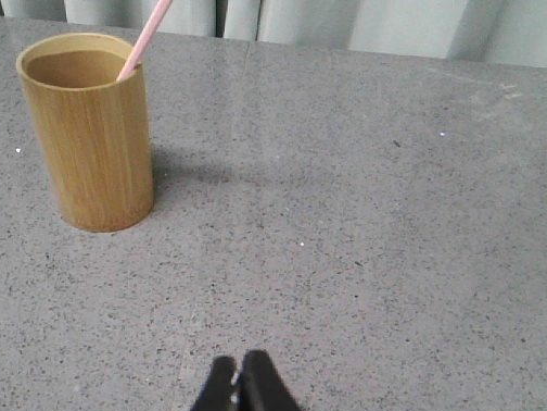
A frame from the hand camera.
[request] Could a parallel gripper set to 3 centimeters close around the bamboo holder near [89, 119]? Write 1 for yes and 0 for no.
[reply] 0
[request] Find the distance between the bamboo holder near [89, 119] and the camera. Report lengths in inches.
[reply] 13.8 inches
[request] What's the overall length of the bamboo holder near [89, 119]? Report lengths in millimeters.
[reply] 147 millimeters
